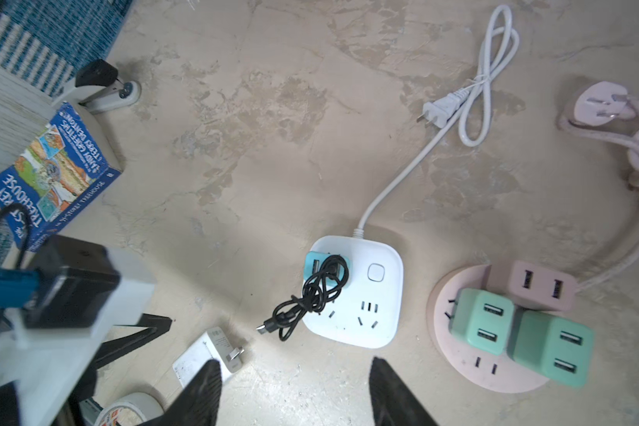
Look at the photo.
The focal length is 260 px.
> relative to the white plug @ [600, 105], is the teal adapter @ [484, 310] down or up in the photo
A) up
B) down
B) down
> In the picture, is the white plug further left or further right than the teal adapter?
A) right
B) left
A) right
